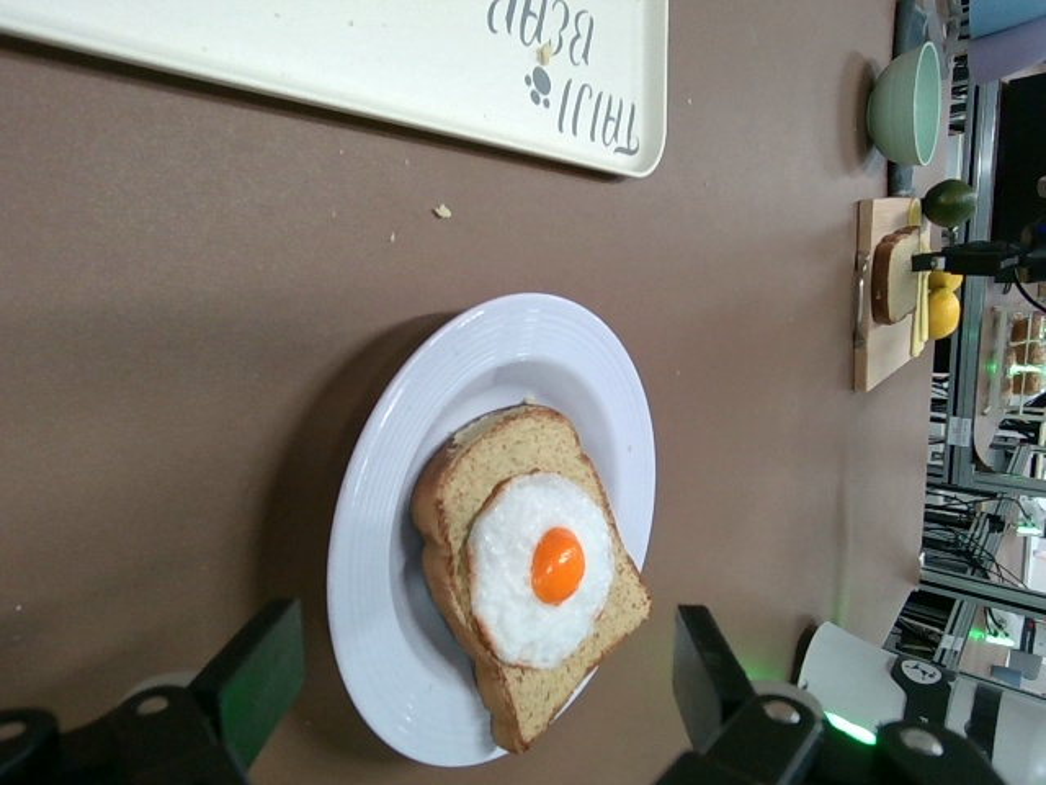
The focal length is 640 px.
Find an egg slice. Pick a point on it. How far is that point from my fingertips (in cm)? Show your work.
Where the fingertips would meet: at (488, 639), depth ≈ 16.4 cm
Egg slice: at (540, 538), depth ≈ 29.2 cm
Forward = object depth - fingertip depth = 29.2 - 16.4 = 12.8 cm
Right of the fingertips ≈ 1.6 cm
Down from the fingertips ≈ 0.2 cm
Distance = √(forward² + right² + down²) = √(12.8² + 1.6² + 0.2²) = 12.9 cm
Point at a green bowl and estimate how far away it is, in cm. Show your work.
Pixel: (902, 115)
Edge pixels: (903, 54), (903, 162)
Size in the image = 162 - 54 = 108 px
Real size ≈ 11.6 cm
Distance = focal length × real size / size in the image = 640 × 11.6 / 108 = 68.7 cm
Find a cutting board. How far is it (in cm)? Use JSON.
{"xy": [885, 350], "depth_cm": 85.1}
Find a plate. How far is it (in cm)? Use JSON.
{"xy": [535, 347], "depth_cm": 29.6}
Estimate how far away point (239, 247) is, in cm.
22.2
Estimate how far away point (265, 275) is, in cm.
22.9
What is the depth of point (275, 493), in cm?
24.0
